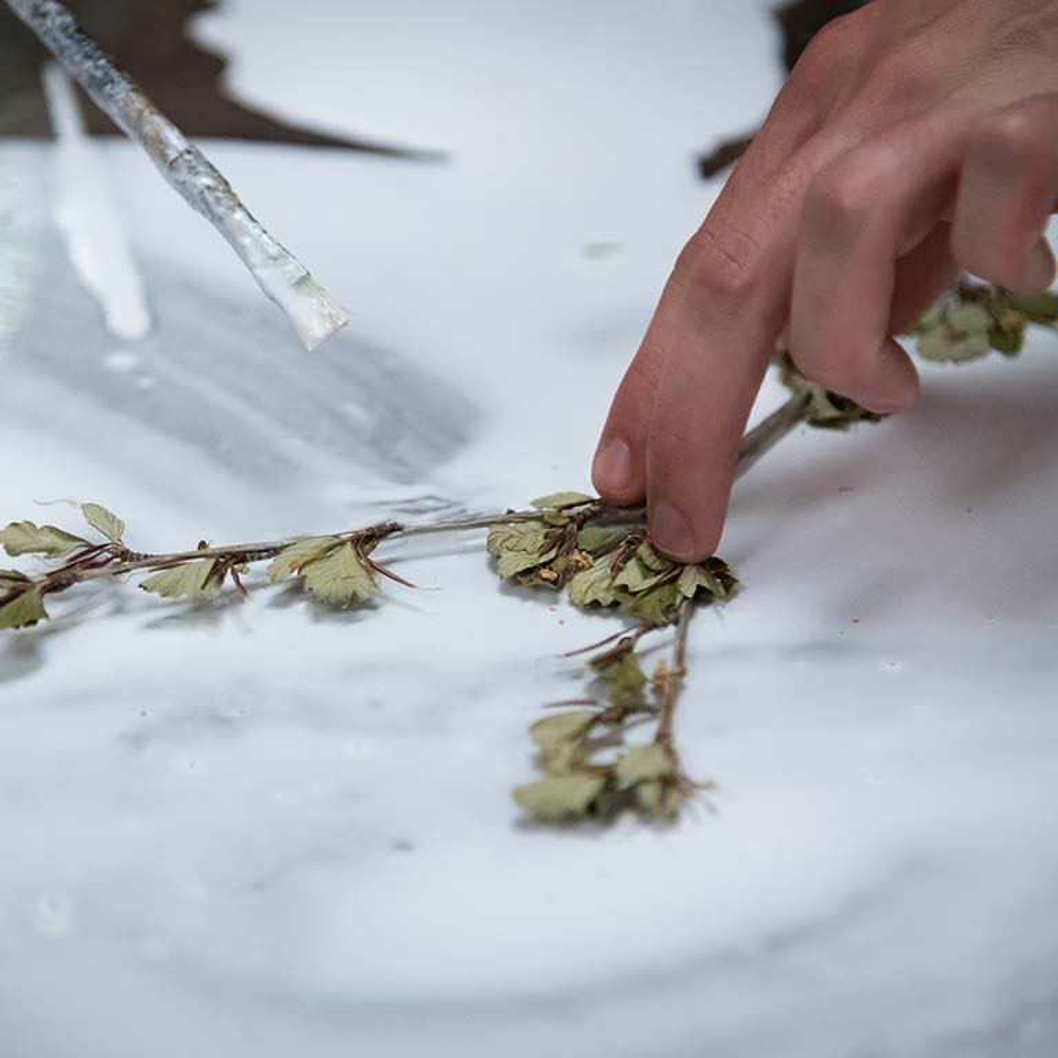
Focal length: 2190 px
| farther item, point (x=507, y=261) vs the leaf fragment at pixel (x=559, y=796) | point (x=507, y=261) |
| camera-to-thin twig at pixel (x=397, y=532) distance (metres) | 0.49 |
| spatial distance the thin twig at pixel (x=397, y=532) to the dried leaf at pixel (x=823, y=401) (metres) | 0.11 |
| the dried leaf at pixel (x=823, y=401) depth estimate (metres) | 0.53 |
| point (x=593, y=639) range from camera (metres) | 0.46 |
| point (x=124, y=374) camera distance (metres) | 0.55 |
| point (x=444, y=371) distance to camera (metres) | 0.56 |
